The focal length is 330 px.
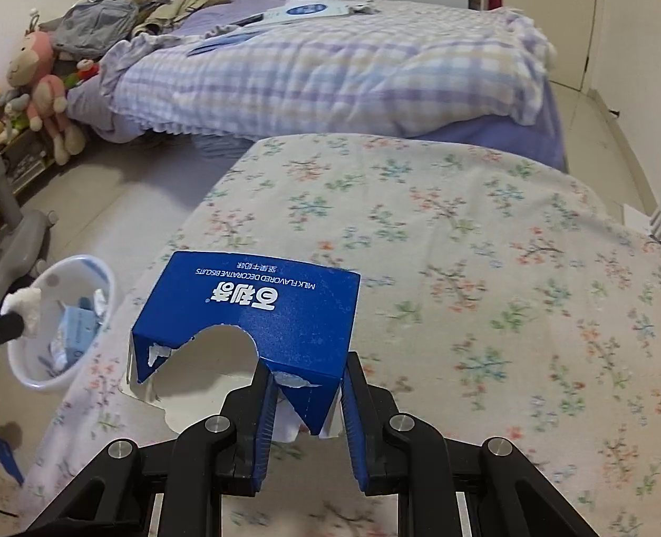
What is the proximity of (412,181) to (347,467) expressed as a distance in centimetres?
28.3

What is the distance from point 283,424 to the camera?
113 millimetres

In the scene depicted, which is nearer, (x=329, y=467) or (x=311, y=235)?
(x=329, y=467)

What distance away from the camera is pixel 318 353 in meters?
0.110

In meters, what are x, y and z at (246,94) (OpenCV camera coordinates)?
(-0.150, -0.327, 0.530)

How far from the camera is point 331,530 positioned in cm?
14.7

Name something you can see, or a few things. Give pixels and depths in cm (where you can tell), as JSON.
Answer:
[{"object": "torn blue biscuit box", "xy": [255, 315], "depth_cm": 11.9}, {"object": "blue scrap", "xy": [7, 458]}, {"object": "bin", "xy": [44, 373]}]

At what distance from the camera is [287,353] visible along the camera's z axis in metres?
0.109

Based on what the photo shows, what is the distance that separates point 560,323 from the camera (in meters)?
0.223

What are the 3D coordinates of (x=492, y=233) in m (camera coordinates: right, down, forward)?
(0.157, -0.035, 0.287)

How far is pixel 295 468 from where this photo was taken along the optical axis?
17.4cm

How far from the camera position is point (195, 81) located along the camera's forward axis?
57.5cm

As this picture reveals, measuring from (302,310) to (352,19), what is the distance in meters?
0.807

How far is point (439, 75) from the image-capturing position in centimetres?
33.5

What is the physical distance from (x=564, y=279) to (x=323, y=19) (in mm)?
781

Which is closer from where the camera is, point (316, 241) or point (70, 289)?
point (316, 241)

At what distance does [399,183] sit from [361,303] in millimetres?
156

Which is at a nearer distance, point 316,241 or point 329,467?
point 329,467
